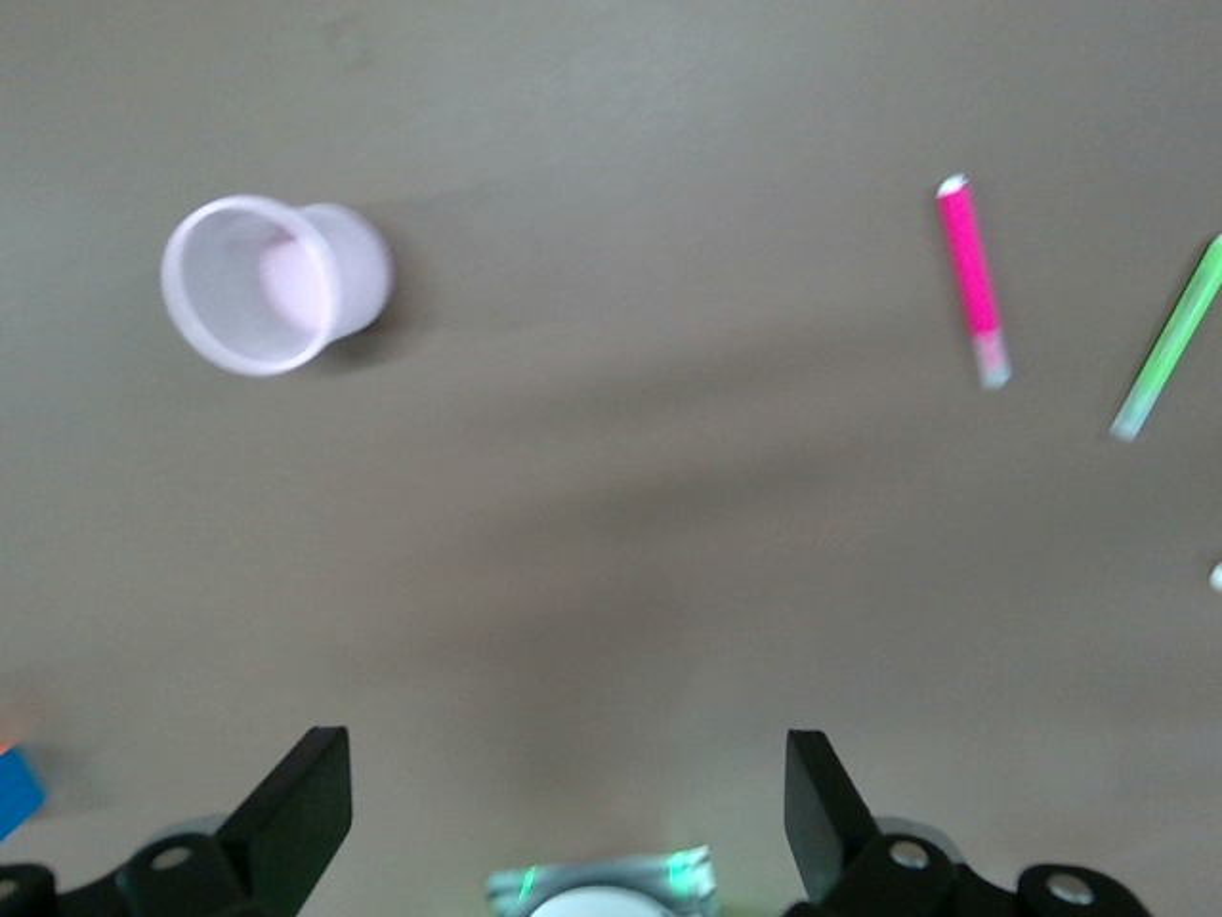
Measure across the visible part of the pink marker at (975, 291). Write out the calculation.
Actual size ≈ 13.6 cm
Endpoints: (950, 178), (996, 387)
Apparent size = √((996 − 950)² + (387 − 178)²) = 214 px
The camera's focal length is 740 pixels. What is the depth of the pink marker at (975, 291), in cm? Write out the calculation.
Distance = focal length × actual size / apparent size = 740 × 13.6 / 214 = 47.0 cm
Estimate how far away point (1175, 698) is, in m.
0.556
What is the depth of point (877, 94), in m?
0.428
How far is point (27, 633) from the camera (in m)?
0.576
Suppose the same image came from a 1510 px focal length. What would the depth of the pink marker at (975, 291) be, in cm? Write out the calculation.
Distance = focal length × actual size / apparent size = 1510 × 13.6 / 214 = 96.0 cm
